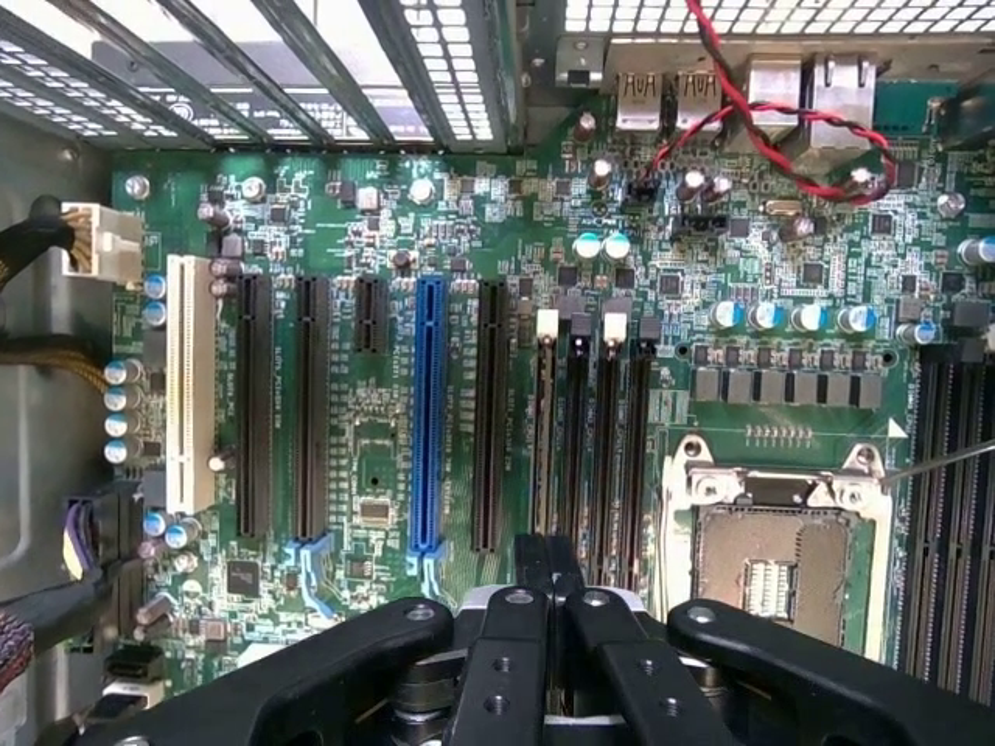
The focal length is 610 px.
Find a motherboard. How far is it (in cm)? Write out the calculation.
Pixel: (398, 364)
Edges: (109, 404), (921, 373)
Apparent span = sqrt((921 - 109)^2 + (404 - 373)^2) = 813 px
Real span ≈ 27.2 cm
Distance from the camera = focal length * real span / apparent span = 610 * 27.2 / 813 = 20.4 cm
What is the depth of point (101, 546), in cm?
19.5
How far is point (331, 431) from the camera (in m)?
0.21
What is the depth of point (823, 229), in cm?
19.6
